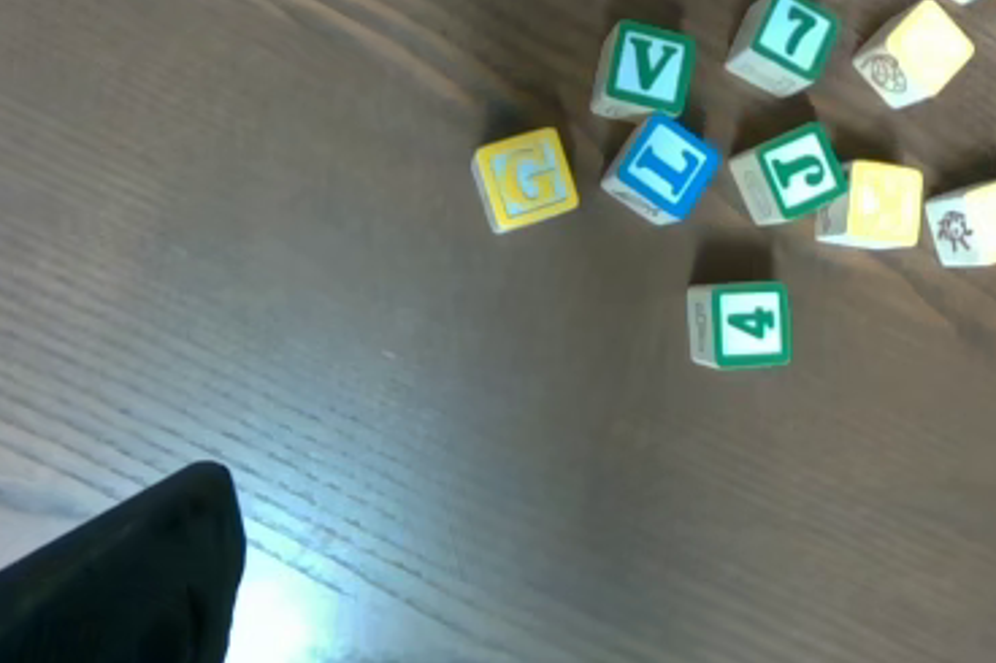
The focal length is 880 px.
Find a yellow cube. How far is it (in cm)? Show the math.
Location: (918, 52)
Edge pixels: (875, 91), (952, 22)
Apparent size = √((952 - 875)² + (91 - 22)²) = 103 px
Actual size ≈ 4.0 cm
Depth = focal length × actual size / apparent size = 880 × 4.0 / 103 = 34.2 cm
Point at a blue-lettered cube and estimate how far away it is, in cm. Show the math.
Location: (659, 177)
Edge pixels: (636, 209), (689, 130)
Apparent size = √((689 - 636)² + (209 - 130)²) = 95 px
Actual size ≈ 3.5 cm
Depth = focal length × actual size / apparent size = 880 × 3.5 / 95 = 32.4 cm
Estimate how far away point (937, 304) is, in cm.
37.6
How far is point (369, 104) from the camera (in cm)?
33.1
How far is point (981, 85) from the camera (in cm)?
39.1
